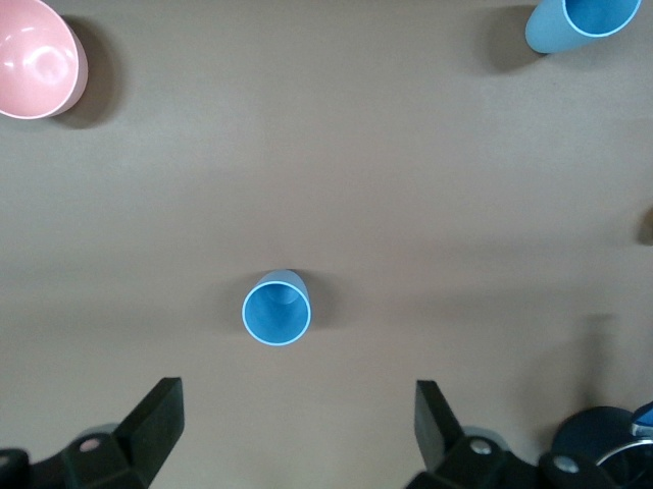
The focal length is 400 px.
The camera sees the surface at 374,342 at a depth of 575 mm.
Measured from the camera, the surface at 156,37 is 492 mm away.
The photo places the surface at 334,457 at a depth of 617 mm.
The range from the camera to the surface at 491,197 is 531 mm.
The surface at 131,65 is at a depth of 499 mm.
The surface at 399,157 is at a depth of 521 mm.
